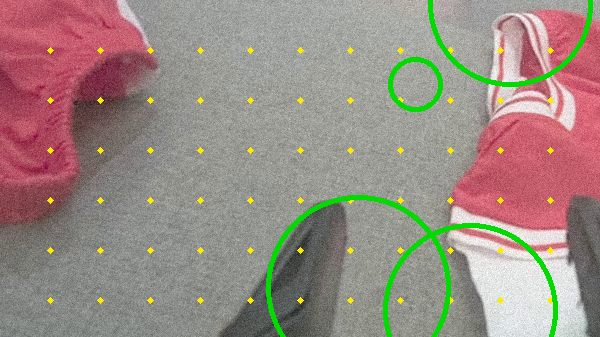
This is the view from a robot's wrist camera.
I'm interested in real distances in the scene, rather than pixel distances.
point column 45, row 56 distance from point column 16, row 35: 16 mm
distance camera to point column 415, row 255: 223 mm
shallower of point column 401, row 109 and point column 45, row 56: Point column 45, row 56
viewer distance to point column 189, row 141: 256 mm
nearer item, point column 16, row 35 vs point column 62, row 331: Point column 62, row 331
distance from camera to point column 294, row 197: 239 mm
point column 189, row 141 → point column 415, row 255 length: 105 mm
